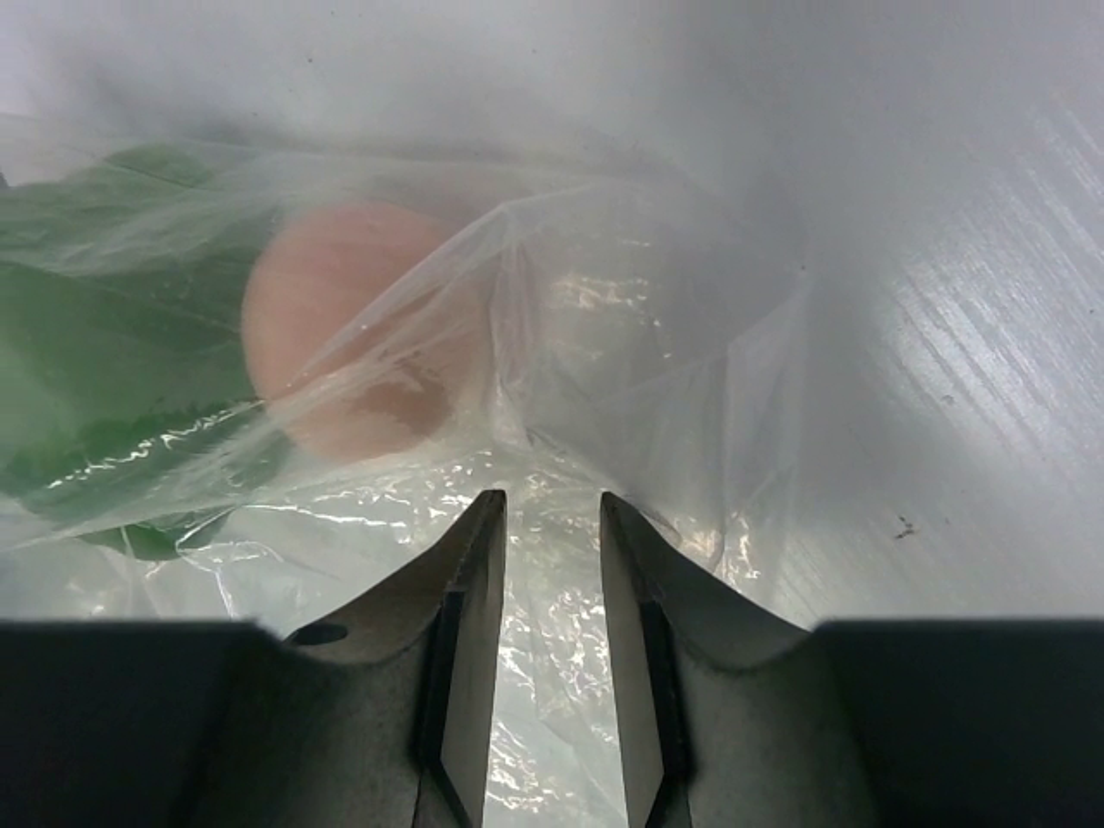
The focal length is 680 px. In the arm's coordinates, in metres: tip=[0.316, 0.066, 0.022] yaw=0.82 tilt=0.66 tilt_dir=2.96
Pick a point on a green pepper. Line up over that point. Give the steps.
Green pepper: at (128, 257)
Going straight down, the gripper lands at: (565, 493)
Offset right in the picture ≈ -0.098 m
Offset up in the picture ≈ 0.054 m
Picture right, in the arm's axes = (cos(yaw), sin(yaw)) = (cos(0.82), sin(0.82)) = (0.682, 0.731)
Picture up, in the arm's axes = (-sin(yaw), cos(yaw)) = (-0.731, 0.682)
Move = offset right × picture right + offset up × picture up = -0.098 × (0.682, 0.731) + 0.054 × (-0.731, 0.682) = (-0.106, -0.035) m
New position = tip + move = (0.316, 0.066) + (-0.106, -0.035) = (0.210, 0.031) m
Length of the move = √((-0.106)² + (-0.035)²) = 0.112 m
Lined up already (within 0.02 m)? 0.112 ≥ 0.02, so no
